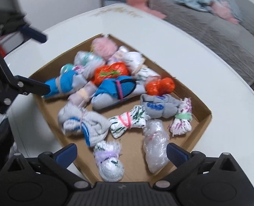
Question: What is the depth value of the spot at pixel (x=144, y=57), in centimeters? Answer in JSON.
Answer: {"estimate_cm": 22.9}

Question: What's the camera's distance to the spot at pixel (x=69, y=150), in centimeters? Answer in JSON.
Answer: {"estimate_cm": 9.8}

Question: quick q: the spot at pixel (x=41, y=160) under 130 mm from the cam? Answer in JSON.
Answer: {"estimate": true}

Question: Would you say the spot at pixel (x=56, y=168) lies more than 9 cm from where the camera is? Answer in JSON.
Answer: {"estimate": false}

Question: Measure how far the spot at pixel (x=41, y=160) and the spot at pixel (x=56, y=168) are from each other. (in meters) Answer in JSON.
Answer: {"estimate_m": 0.018}

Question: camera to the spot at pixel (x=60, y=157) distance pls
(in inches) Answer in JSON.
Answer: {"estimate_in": 3.1}

